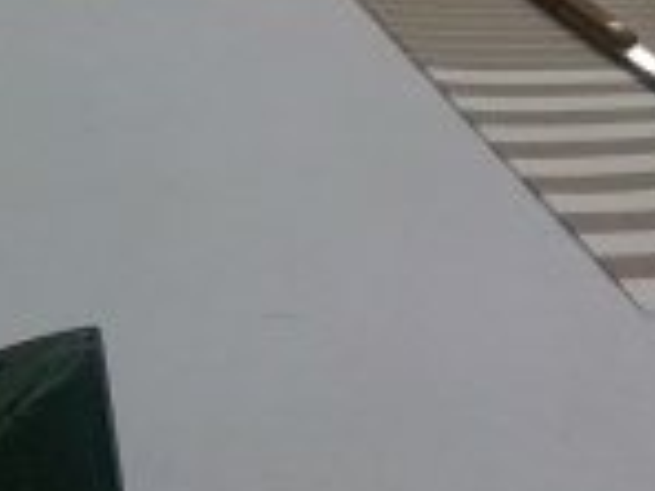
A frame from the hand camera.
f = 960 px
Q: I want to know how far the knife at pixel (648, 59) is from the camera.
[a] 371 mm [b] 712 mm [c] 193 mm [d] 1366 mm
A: [a] 371 mm
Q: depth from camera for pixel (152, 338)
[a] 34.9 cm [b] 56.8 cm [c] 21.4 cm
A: [c] 21.4 cm
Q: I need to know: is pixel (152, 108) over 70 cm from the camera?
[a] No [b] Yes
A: [a] No
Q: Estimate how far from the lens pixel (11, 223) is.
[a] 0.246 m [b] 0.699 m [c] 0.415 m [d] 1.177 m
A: [a] 0.246 m
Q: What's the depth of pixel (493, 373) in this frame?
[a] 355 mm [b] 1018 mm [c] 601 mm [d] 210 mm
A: [d] 210 mm
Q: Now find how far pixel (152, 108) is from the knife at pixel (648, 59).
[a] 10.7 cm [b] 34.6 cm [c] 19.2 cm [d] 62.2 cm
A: [c] 19.2 cm
